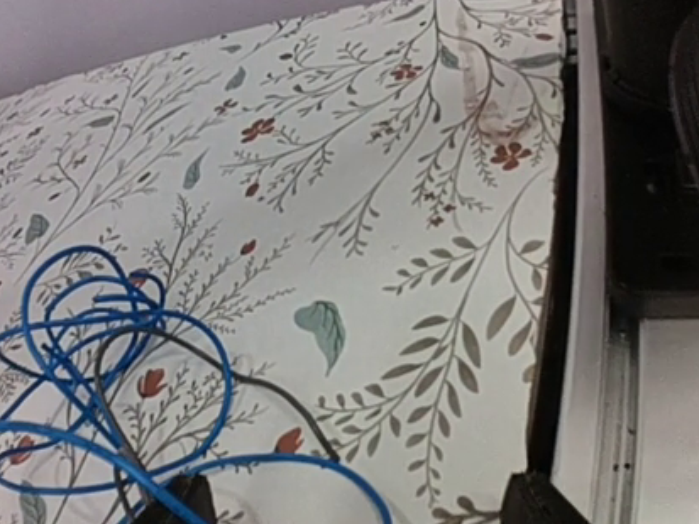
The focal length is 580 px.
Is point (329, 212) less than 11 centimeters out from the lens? no
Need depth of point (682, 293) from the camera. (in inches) 4.9
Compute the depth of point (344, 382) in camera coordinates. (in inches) 6.1
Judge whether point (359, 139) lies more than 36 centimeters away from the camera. no
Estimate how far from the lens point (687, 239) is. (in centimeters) 13.5
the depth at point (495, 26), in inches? 10.8
